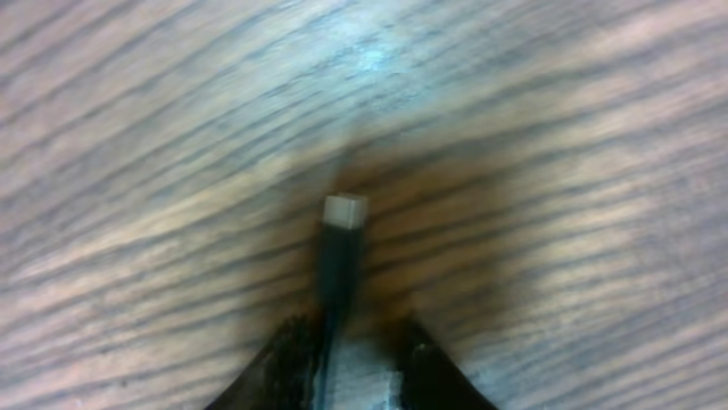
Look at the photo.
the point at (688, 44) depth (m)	0.090
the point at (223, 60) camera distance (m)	0.096
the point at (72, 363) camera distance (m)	0.109
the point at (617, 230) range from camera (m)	0.096
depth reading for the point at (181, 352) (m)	0.107
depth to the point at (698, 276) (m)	0.096
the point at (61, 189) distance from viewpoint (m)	0.102
